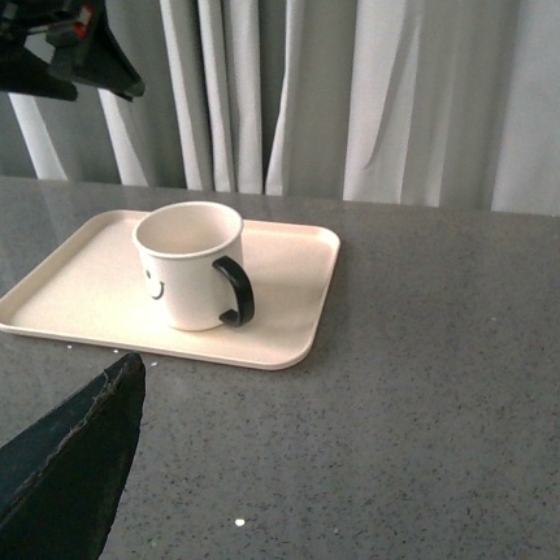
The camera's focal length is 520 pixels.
Query: Which way should the mug be pushed to move it toward the middle of the photo, right or left? Return JSON.
Result: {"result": "right"}
Query: Which direction of camera yaw, left or right, would bring the mug closer to the middle of the image? Return JSON.
Result: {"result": "left"}
Query: To approach the handle from its side facing away from the gripper, should you come in from the right or left, in the camera's view? Return JSON.
Result: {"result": "left"}
